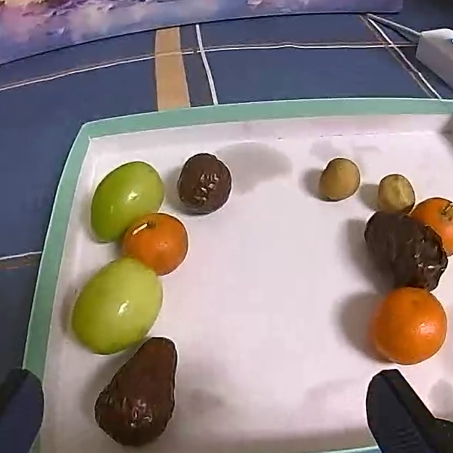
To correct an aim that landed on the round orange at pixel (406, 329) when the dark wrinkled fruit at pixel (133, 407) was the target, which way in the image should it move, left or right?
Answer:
Left
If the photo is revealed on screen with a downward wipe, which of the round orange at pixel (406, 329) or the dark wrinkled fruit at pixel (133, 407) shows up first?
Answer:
The round orange
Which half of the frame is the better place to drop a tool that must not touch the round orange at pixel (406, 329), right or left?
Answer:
Left
